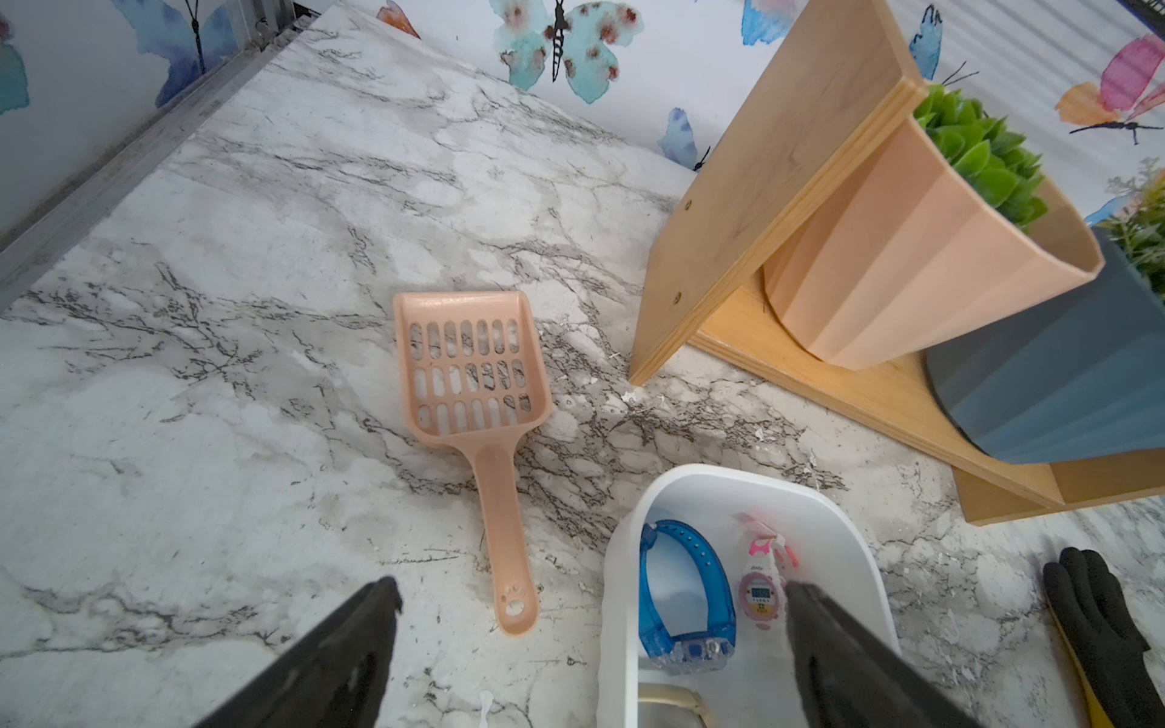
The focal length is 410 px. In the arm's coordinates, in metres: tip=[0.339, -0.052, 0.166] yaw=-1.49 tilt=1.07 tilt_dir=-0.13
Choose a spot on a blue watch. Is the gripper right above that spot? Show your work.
Blue watch: at (698, 650)
Going straight down, the gripper lands at: (484, 626)
Error right in the image: about 0.105 m
Error up in the image: about -0.011 m
Image right, in the arm's axes = (cos(yaw), sin(yaw)) = (cos(-1.49), sin(-1.49)) = (0.081, -0.997)
Image up, in the arm's axes = (-sin(yaw), cos(yaw)) = (0.997, 0.081)
Move = error right * image right + error up * image up = 0.105 * (0.081, -0.997) + (-0.011) * (0.997, 0.081) = (-0.002, -0.106) m
Target = tip + move = (0.339, -0.052) + (-0.002, -0.106) = (0.337, -0.158) m
Distance to move = sqrt((-0.002)^2 + (-0.106)^2) = 0.106 m
Lined up (within 0.02 m)? 0.106 >= 0.02, so no
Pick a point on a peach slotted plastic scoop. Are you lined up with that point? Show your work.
Peach slotted plastic scoop: at (475, 387)
Going straight down, the gripper lands at: (484, 626)
Error right in the image: about -0.023 m
Error up in the image: about 0.128 m
Image right, in the arm's axes = (cos(yaw), sin(yaw)) = (cos(-1.49), sin(-1.49)) = (0.081, -0.997)
Image up, in the arm's axes = (-sin(yaw), cos(yaw)) = (0.997, 0.081)
Move = error right * image right + error up * image up = -0.023 * (0.081, -0.997) + 0.128 * (0.997, 0.081) = (0.126, 0.033) m
Target = tip + move = (0.339, -0.052) + (0.126, 0.033) = (0.465, -0.019) m
Distance to move = sqrt(0.126^2 + 0.033^2) = 0.130 m
Lined up (within 0.02 m)? 0.130 >= 0.02, so no
